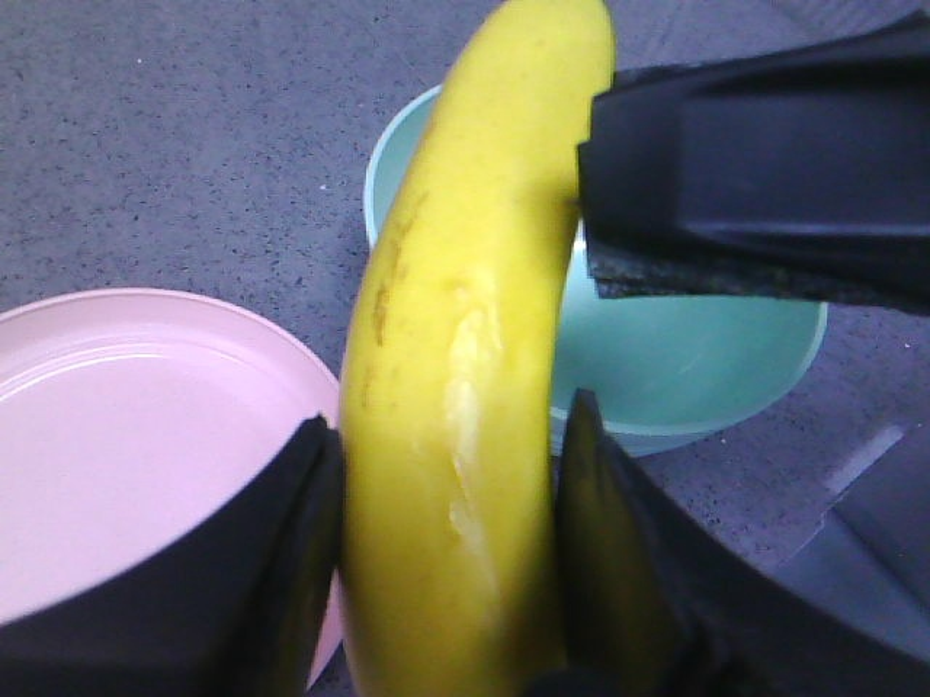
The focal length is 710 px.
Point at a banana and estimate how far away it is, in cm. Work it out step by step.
Position in the image: (452, 365)
Endpoints: (349, 337), (553, 354)
Apparent size = sqrt((553 - 349)**2 + (354 - 337)**2) = 205 px
Physical size ~ 3.4 cm
Distance = focal length * physical size / apparent size = 710 * 3.4 / 205 = 11.8 cm
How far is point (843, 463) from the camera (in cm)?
36.7
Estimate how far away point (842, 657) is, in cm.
6.5
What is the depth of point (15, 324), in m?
0.300
